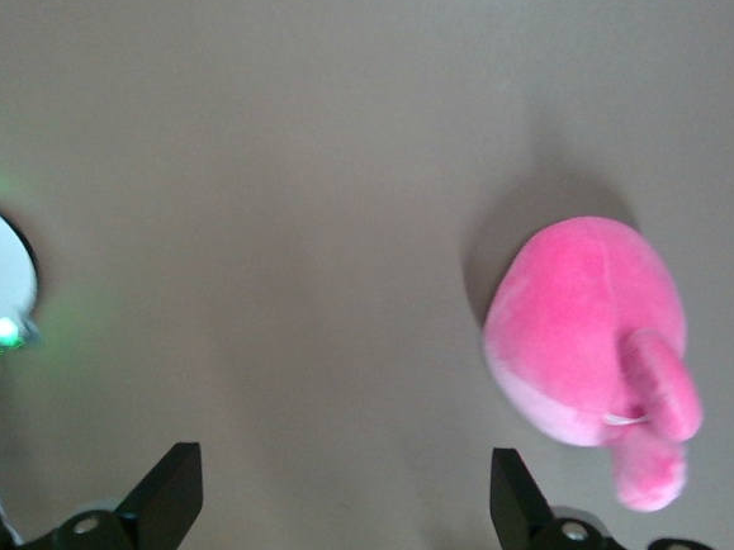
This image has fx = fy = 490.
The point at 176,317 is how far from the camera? 52.5 cm
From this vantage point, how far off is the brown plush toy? can't see any brown plush toy
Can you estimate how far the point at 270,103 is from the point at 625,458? 38.5 cm
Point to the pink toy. 590,342
